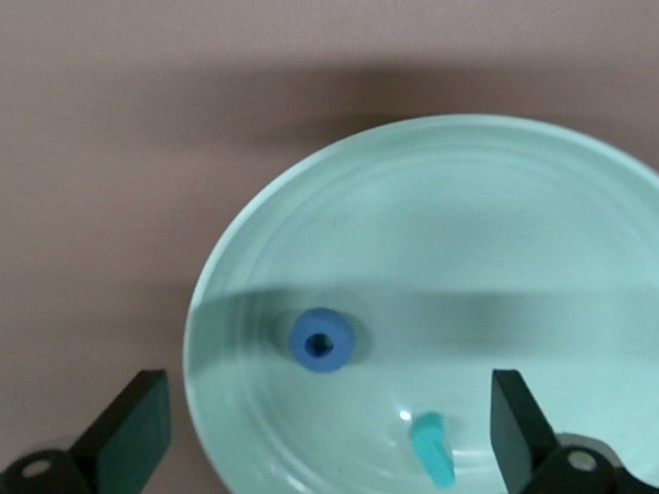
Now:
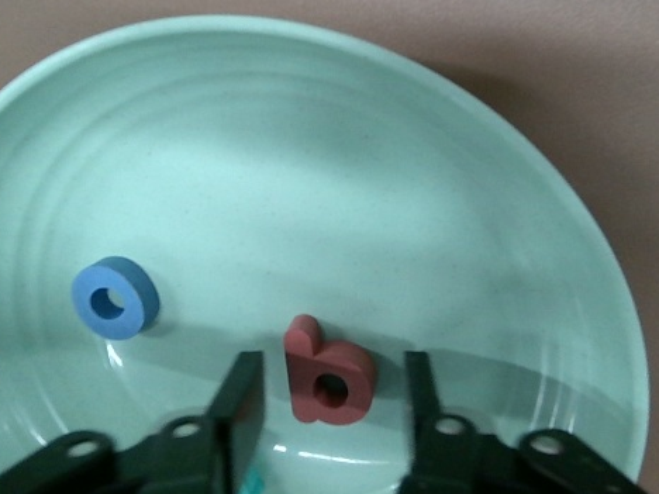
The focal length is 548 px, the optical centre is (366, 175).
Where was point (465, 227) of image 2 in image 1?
[587, 225]
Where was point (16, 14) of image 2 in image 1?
[214, 141]
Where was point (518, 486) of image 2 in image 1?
on the gripper
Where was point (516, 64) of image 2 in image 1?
[599, 102]
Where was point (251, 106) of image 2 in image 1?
[416, 172]
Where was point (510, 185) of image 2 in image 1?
[622, 189]
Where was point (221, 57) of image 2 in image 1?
[402, 143]
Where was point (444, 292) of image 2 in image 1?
[577, 276]
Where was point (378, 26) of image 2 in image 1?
[496, 95]
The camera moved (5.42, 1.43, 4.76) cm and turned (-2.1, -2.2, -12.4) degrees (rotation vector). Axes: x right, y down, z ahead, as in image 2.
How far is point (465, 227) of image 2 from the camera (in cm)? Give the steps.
Same point in image 1: (587, 225)
Lens distortion: small
Without the rotation = (587, 225) rotated by (2.1, 2.2, 12.4) degrees = (597, 255)
Parallax in x = 597 - 465 = 132 px
Pixels from centre = 597 - 366 = 231 px
Depth = (focal length * move right - pixels from centre * move ahead) / parallax = (548 * 5.42 - 231 * 4.76) / 132 = (2970.16 - 1099.56) / 132 = 1870.6 / 132 = 14.2 cm
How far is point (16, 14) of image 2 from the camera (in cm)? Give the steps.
Same point in image 1: (214, 141)
Lens distortion: small
Without the rotation = (214, 141) rotated by (2.1, 2.2, 12.4) degrees = (249, 92)
Parallax in x = 249 - 16 = 233 px
Pixels from centre = 249 - 366 = -117 px
Depth = (focal length * move right - pixels from centre * move ahead) / parallax = (548 * 5.42 - (-117) * 4.76) / 233 = (2970.16 - (-556.92)) / 233 = 3527.08 / 233 = 15.1 cm
